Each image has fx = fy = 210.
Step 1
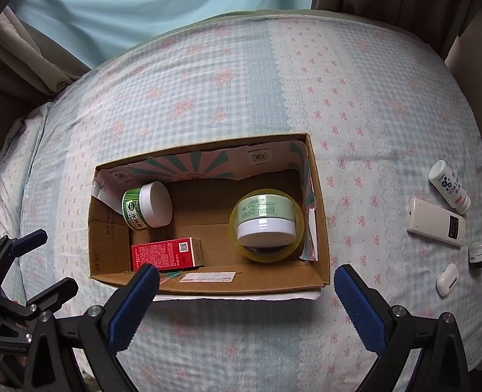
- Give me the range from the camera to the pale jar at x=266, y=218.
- 21.5 cm
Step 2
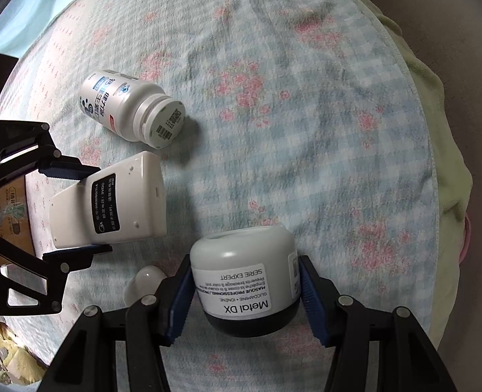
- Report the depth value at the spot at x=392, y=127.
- 11.5 cm
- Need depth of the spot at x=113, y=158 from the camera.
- 16.4 cm
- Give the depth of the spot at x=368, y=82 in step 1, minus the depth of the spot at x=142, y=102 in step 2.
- 20.0 cm
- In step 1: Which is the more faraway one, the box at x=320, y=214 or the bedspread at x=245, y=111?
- the bedspread
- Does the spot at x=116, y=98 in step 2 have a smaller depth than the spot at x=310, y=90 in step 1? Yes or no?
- yes
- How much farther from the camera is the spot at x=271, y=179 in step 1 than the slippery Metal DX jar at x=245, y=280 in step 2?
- 22.5 cm
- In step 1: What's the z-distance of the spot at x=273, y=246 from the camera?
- 24.0 cm
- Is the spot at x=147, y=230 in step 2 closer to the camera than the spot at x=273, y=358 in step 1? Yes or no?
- yes
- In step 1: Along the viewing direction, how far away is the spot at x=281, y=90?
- 35.0 cm
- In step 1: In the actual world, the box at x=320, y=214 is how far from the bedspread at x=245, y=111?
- 23.7 cm
